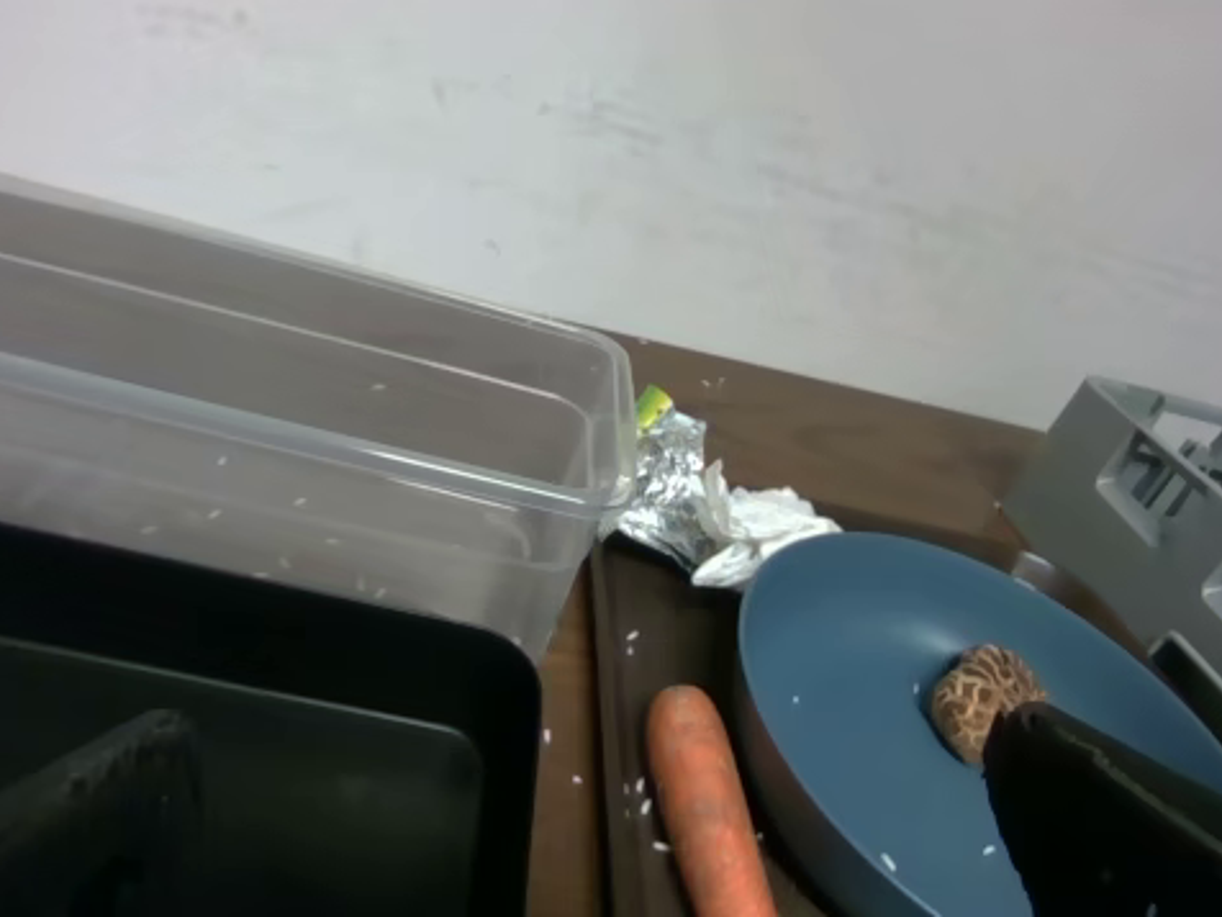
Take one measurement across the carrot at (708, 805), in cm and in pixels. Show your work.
True size ≈ 2.6 cm
Edge pixels: (666, 817), (743, 796)
Size in the image = √((743 − 666)² + (817 − 796)²) = 80 px
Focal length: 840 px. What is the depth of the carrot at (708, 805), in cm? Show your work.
Depth = focal length × true size ÷ size in the image = 840 × 2.6 ÷ 80 = 27.3 cm
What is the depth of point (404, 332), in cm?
36.0
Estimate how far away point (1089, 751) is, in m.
0.079
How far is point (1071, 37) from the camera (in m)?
0.544
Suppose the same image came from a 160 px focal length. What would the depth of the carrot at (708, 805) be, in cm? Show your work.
Depth = focal length × true size ÷ size in the image = 160 × 2.6 ÷ 80 = 5.2 cm
